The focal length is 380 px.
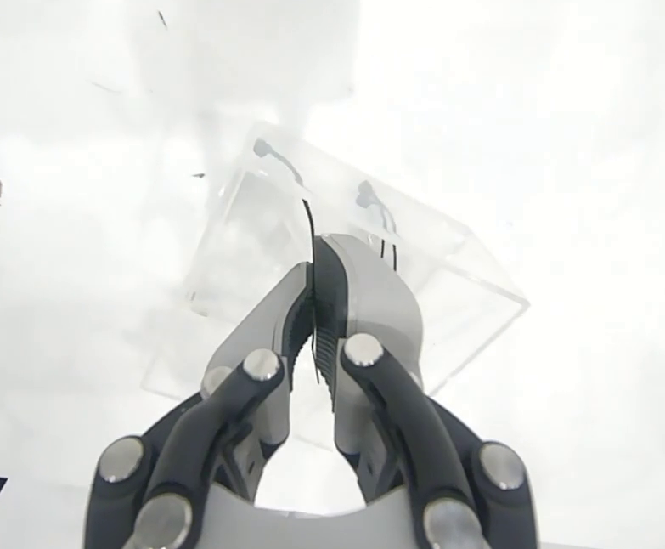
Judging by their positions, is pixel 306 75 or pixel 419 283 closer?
pixel 306 75

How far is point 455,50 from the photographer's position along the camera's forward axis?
0.111 meters

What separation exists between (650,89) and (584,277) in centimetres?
7.0

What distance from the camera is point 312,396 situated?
197 mm

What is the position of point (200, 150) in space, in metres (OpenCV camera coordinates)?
(-0.046, -0.043, 0.126)

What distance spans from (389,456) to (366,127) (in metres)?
0.097

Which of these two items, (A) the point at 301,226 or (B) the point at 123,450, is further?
(A) the point at 301,226

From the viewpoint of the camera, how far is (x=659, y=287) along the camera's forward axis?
0.162 m

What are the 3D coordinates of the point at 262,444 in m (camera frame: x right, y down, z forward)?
(-0.016, 0.037, 0.083)

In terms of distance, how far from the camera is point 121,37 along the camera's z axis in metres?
0.106

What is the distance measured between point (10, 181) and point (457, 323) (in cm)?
18.6

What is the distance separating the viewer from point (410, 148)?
0.127 metres

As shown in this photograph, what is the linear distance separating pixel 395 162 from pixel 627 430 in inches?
7.88

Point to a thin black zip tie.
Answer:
[312,227]

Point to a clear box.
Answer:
(464, 272)

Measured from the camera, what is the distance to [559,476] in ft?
0.787

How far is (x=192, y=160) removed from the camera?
12.8cm

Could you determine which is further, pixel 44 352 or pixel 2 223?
pixel 44 352

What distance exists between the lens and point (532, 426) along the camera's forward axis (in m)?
0.213
